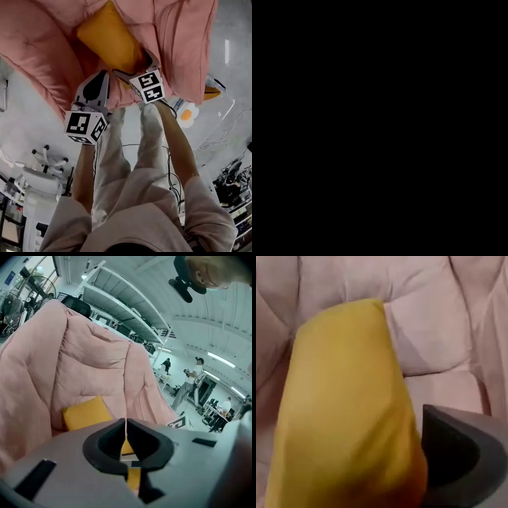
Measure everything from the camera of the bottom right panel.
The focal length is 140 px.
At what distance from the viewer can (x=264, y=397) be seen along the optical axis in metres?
0.216

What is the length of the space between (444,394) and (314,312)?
0.980ft

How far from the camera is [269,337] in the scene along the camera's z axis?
0.211 metres

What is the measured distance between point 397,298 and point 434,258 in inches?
4.01

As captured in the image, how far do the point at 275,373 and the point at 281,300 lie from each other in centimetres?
18.2

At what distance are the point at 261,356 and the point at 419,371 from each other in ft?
0.980

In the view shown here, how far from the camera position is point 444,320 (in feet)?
0.693

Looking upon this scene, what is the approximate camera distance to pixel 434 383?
0.737 feet

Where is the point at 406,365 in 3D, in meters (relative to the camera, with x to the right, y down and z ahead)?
(0.042, -0.027, 0.248)

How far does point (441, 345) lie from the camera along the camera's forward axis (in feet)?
0.715

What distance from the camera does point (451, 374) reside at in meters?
0.220

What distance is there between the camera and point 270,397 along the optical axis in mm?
225

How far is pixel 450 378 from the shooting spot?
0.715ft

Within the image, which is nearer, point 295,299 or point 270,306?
point 270,306

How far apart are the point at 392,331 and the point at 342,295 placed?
140mm

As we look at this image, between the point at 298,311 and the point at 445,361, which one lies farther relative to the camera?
the point at 298,311

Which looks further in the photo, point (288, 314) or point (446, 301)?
point (288, 314)

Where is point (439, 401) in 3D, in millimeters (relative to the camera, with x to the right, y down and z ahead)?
(80, 28, 207)

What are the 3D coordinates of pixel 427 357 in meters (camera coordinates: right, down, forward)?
(0.074, -0.036, 0.229)

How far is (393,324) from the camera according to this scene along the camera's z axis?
0.241 metres

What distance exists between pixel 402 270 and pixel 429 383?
205 millimetres
